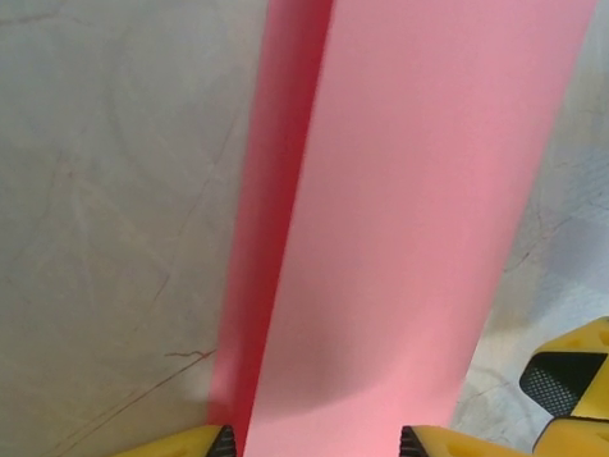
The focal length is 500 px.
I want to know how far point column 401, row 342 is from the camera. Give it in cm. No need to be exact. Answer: roughly 12 cm
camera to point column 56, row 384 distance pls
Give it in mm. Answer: roughly 66 mm
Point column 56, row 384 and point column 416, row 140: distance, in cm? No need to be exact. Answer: roughly 8 cm
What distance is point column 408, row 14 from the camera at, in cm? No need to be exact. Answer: roughly 9 cm
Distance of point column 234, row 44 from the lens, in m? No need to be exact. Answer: roughly 0.07 m
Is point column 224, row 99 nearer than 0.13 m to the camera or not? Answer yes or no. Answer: yes
